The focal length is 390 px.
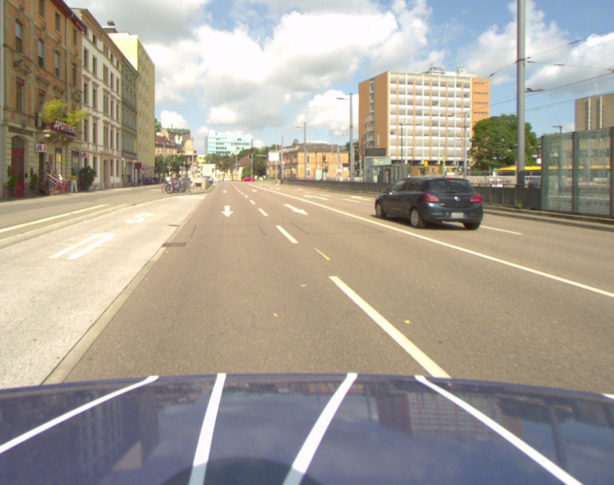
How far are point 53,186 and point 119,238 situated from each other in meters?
19.4

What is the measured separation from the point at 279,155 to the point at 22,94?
198ft

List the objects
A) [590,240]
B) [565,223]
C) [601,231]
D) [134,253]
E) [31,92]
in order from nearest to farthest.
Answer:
[134,253] → [590,240] → [601,231] → [565,223] → [31,92]

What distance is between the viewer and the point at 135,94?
50.0 meters

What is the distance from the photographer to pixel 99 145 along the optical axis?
3528cm

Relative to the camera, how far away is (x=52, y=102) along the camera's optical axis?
22.2m

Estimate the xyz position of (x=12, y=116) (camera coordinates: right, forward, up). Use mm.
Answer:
(-17682, 19168, 7293)

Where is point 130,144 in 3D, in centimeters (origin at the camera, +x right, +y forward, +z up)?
(-2456, 4824, 1326)

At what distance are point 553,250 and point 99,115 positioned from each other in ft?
128

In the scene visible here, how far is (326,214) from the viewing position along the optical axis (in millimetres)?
16551

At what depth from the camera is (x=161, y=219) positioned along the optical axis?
13.6m

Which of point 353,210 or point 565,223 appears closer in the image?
point 565,223

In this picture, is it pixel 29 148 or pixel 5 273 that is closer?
pixel 5 273

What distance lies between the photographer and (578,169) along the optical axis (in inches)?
558

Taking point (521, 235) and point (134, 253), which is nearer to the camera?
point (134, 253)

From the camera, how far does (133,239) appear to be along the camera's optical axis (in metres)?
9.38

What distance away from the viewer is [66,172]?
27833mm

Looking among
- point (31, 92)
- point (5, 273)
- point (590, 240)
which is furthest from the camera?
point (31, 92)

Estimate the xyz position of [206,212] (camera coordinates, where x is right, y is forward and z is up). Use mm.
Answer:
(-4586, 16716, 1283)

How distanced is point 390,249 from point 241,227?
5106mm

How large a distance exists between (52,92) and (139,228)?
858 inches

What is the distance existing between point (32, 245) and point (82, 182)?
1085 inches

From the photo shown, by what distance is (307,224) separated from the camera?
13.6 m
